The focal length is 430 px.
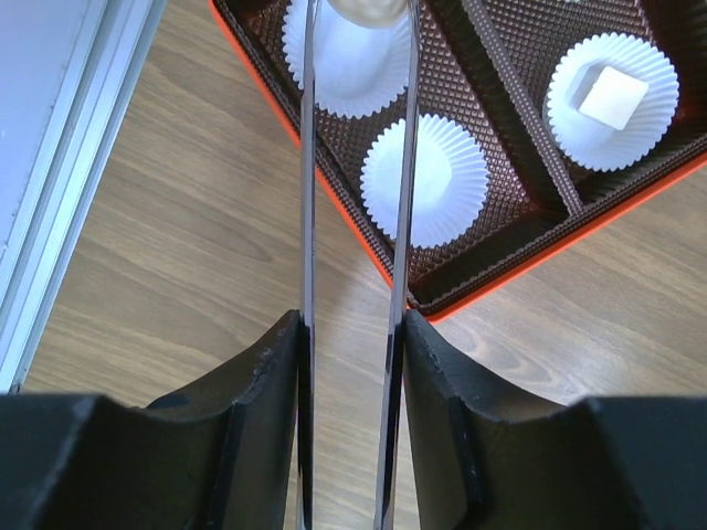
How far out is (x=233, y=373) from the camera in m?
0.09

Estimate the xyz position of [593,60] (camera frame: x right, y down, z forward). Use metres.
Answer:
(0.124, -0.109, 0.224)

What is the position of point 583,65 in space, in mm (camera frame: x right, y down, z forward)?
(119, -107, 225)

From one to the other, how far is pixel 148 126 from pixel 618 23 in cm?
27.6

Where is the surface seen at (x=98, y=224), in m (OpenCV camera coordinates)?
(-0.162, -0.027, 0.268)

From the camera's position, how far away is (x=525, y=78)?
0.777 ft

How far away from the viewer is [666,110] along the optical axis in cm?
23.2

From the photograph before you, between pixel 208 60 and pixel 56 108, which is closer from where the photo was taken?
pixel 208 60

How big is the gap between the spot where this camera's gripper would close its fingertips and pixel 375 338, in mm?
150

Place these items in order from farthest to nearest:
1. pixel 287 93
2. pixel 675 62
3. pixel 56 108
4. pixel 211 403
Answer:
1. pixel 56 108
2. pixel 675 62
3. pixel 287 93
4. pixel 211 403

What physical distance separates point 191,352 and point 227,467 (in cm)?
24.7

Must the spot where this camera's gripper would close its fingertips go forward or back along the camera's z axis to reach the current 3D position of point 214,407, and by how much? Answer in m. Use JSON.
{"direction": "back", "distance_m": 0.079}

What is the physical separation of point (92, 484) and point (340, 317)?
25.3 cm

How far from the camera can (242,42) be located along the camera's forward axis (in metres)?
0.20

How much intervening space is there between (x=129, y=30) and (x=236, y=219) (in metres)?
0.12

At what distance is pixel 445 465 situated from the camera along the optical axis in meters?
0.08

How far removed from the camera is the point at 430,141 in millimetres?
232

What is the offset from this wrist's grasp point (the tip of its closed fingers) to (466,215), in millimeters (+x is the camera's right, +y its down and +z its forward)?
(63, -47, 92)

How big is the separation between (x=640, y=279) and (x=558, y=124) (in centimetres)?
13.7

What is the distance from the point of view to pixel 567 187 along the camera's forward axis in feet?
0.75

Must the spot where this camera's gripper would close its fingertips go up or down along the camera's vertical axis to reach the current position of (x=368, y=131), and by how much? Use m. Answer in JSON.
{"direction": "up", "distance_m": 0.093}

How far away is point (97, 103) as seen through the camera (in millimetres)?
260

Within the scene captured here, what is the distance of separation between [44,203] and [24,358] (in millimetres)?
107

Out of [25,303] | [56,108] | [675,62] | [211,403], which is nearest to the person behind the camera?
[211,403]

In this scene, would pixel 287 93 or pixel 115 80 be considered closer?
pixel 287 93

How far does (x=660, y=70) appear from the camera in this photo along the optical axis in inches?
8.92

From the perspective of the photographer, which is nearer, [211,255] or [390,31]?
[390,31]
